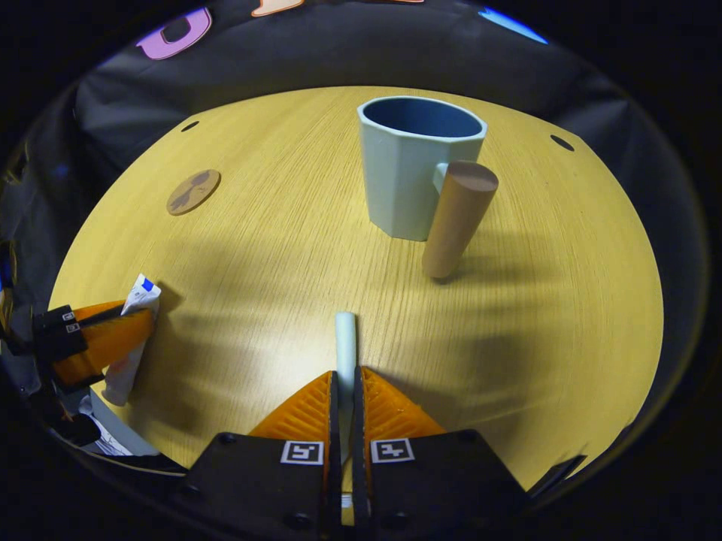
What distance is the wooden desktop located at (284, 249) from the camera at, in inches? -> 7.6
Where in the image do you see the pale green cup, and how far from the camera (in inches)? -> (411, 176), 5.0 inches
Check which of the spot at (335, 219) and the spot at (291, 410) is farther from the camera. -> spot at (335, 219)
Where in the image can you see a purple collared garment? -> Not found.
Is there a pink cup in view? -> Nope.
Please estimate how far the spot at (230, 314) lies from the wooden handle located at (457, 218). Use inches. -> 6.9
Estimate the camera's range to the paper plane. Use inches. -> No paper plane in this image.
